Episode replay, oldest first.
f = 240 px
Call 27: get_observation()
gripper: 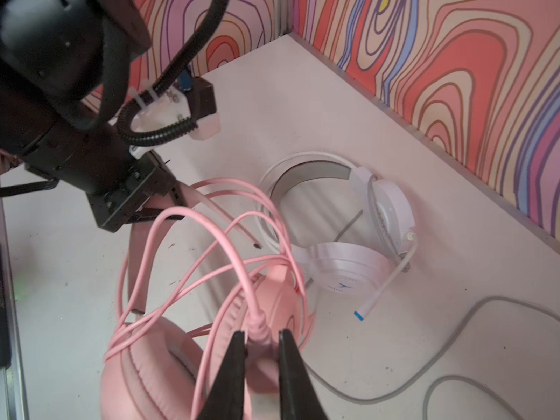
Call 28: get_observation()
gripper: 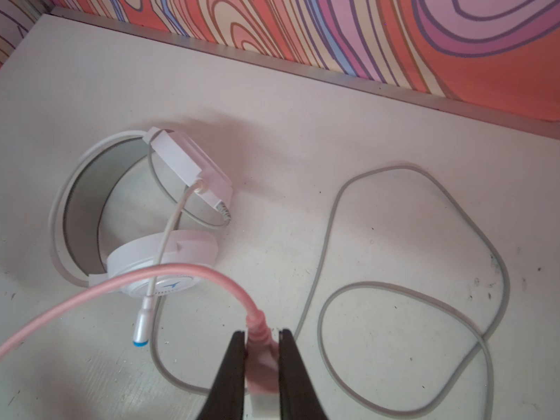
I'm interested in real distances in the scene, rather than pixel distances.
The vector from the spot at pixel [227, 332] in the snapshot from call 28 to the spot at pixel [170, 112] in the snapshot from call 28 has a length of 293 mm.
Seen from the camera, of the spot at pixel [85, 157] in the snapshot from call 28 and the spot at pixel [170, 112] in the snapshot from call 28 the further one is the spot at pixel [170, 112] in the snapshot from call 28.
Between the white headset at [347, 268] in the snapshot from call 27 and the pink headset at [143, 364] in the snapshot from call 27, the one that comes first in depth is the pink headset.
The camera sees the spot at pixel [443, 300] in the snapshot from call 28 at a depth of 246 mm.
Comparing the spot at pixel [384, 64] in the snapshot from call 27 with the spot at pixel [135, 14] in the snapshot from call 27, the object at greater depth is the spot at pixel [384, 64] in the snapshot from call 27.
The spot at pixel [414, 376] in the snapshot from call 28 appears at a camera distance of 230 mm.
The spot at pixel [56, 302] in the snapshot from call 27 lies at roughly 327 mm from the camera.
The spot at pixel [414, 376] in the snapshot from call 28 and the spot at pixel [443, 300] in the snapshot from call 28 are 73 mm apart.
